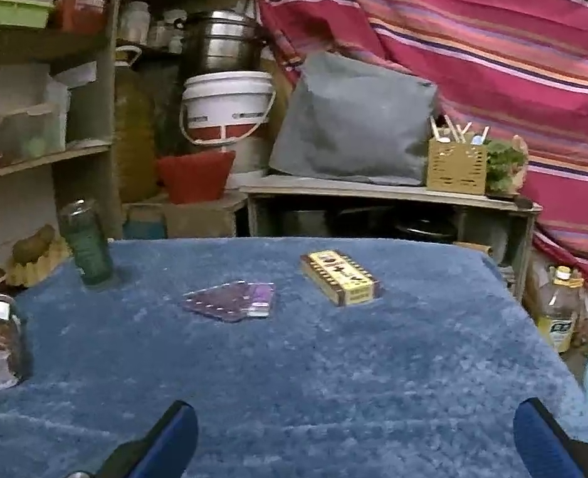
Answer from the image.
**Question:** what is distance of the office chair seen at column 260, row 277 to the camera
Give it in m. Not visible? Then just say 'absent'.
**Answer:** absent

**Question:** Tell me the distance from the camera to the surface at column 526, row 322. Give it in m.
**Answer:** 0.37

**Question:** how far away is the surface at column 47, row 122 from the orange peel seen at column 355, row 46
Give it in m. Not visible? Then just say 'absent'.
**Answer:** absent

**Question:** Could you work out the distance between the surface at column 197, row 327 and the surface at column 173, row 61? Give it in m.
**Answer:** 1.16

